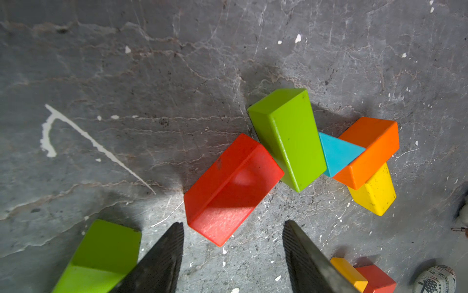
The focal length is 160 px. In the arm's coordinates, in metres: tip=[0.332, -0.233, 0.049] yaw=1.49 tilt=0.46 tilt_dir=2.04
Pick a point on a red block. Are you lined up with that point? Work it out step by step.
Red block: pixel (234, 184)
Going straight down, the gripper lands at: (230, 229)
Offset right in the image: about 0.003 m
Offset up in the image: about 0.027 m
Image right, in the arm's axes = (cos(yaw), sin(yaw)) = (cos(1.49), sin(1.49)) = (0.081, 0.997)
Image up, in the arm's axes = (-sin(yaw), cos(yaw)) = (-0.997, 0.081)
Move = offset right * image right + offset up * image up = 0.003 * (0.081, 0.997) + 0.027 * (-0.997, 0.081) = (-0.027, 0.005) m
Target = tip + move = (0.332, -0.233) + (-0.027, 0.005) = (0.305, -0.228) m
Length of the move = sqrt((-0.027)^2 + 0.005^2) = 0.027 m
Lined up (within 0.02 m)? 0.027 >= 0.02, so no
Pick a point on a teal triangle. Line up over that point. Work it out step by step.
Teal triangle: pixel (342, 151)
Going straight down, the gripper lands at: (230, 229)
Offset right in the image: about 0.087 m
Offset up in the image: about 0.036 m
Image right, in the arm's axes = (cos(yaw), sin(yaw)) = (cos(1.49), sin(1.49)) = (0.081, 0.997)
Image up, in the arm's axes = (-sin(yaw), cos(yaw)) = (-0.997, 0.081)
Move = offset right * image right + offset up * image up = 0.087 * (0.081, 0.997) + 0.036 * (-0.997, 0.081) = (-0.029, 0.090) m
Target = tip + move = (0.332, -0.233) + (-0.029, 0.090) = (0.303, -0.143) m
Length of the move = sqrt((-0.029)^2 + 0.090^2) = 0.095 m
Lined up before moving (within 0.02 m)? 0.095 >= 0.02, so no
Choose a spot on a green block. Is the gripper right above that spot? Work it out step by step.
Green block: pixel (104, 258)
Going straight down, the gripper lands at: (230, 229)
Offset right in the image: about -0.065 m
Offset up in the image: about -0.002 m
Image right, in the arm's axes = (cos(yaw), sin(yaw)) = (cos(1.49), sin(1.49)) = (0.081, 0.997)
Image up, in the arm's axes = (-sin(yaw), cos(yaw)) = (-0.997, 0.081)
Move = offset right * image right + offset up * image up = -0.065 * (0.081, 0.997) + (-0.002) * (-0.997, 0.081) = (-0.003, -0.065) m
Target = tip + move = (0.332, -0.233) + (-0.003, -0.065) = (0.329, -0.298) m
Length of the move = sqrt((-0.003)^2 + (-0.065)^2) = 0.065 m
Lined up (within 0.02 m)? 0.065 >= 0.02, so no
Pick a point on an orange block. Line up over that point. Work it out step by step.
Orange block: pixel (373, 133)
Going straight down, the gripper lands at: (230, 229)
Offset right in the image: about 0.132 m
Offset up in the image: about 0.045 m
Image right, in the arm's axes = (cos(yaw), sin(yaw)) = (cos(1.49), sin(1.49)) = (0.081, 0.997)
Image up, in the arm's axes = (-sin(yaw), cos(yaw)) = (-0.997, 0.081)
Move = offset right * image right + offset up * image up = 0.132 * (0.081, 0.997) + 0.045 * (-0.997, 0.081) = (-0.034, 0.135) m
Target = tip + move = (0.332, -0.233) + (-0.034, 0.135) = (0.298, -0.098) m
Length of the move = sqrt((-0.034)^2 + 0.135^2) = 0.139 m
Lined up before moving (within 0.02 m)? 0.139 >= 0.02, so no
